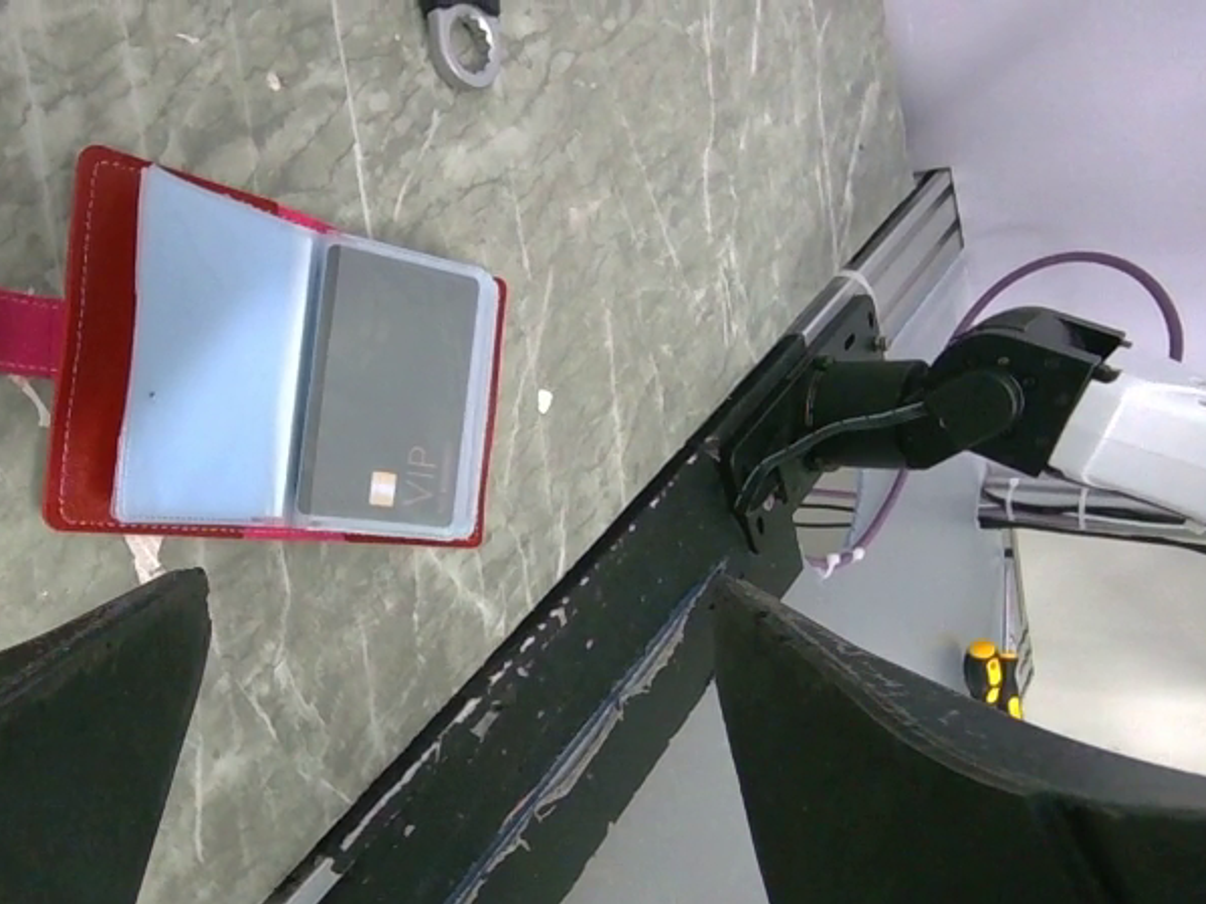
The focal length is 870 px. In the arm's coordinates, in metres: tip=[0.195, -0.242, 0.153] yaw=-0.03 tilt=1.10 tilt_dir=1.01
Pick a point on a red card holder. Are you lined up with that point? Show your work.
Red card holder: at (21, 333)
Going straight down, the gripper lands at: (138, 543)
Gap right in the image ≈ -0.030 m
Gap up in the image ≈ 0.055 m
Image right, in the arm's axes = (cos(yaw), sin(yaw)) = (cos(-0.03), sin(-0.03)) = (1.000, -0.030)
Image up, in the arm's axes = (-sin(yaw), cos(yaw)) = (0.030, 1.000)
Move = gap right × image right + gap up × image up = -0.030 × (1.000, -0.030) + 0.055 × (0.030, 1.000) = (-0.028, 0.056) m
New position = tip + move = (0.195, -0.242) + (-0.028, 0.056) = (0.167, -0.186) m
Distance to move = √((-0.028)² + 0.056²) = 0.063 m
Lined up (within 0.02 m)? 0.063 ≥ 0.02, so no
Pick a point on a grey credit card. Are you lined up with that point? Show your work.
Grey credit card: at (396, 311)
Going straight down, the gripper lands at: (138, 543)
Gap right in the image ≈ 0.076 m
Gap up in the image ≈ 0.072 m
Image right, in the arm's axes = (cos(yaw), sin(yaw)) = (cos(-0.03), sin(-0.03)) = (1.000, -0.030)
Image up, in the arm's axes = (-sin(yaw), cos(yaw)) = (0.030, 1.000)
Move = gap right × image right + gap up × image up = 0.076 × (1.000, -0.030) + 0.072 × (0.030, 1.000) = (0.078, 0.070) m
New position = tip + move = (0.195, -0.242) + (0.078, 0.070) = (0.273, -0.172) m
Distance to move = √(0.078² + 0.070²) = 0.105 m
Lined up (within 0.02 m)? 0.105 ≥ 0.02, so no
